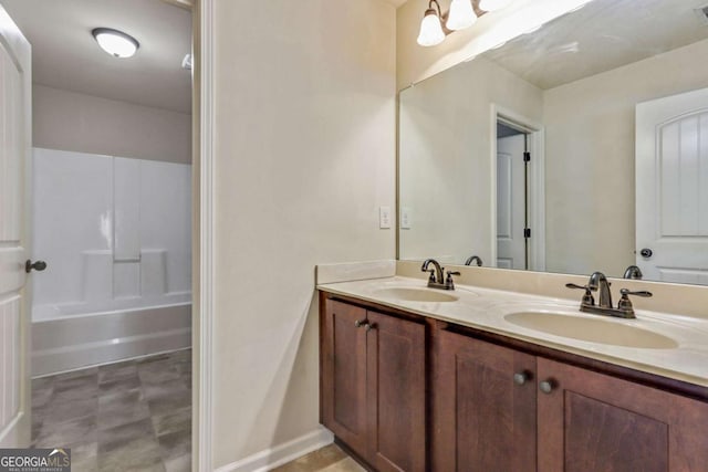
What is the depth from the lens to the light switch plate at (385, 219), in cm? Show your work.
Edge pixels: (384, 206), (385, 229)
Real size across the view ≈ 13.1 cm
Apparent size = sqrt((385 - 384)^2 + (229 - 206)^2) = 23 px
Focal length ≈ 330 px
Depth = focal length * real size / apparent size = 330 * 13.1 / 23 = 188.0 cm
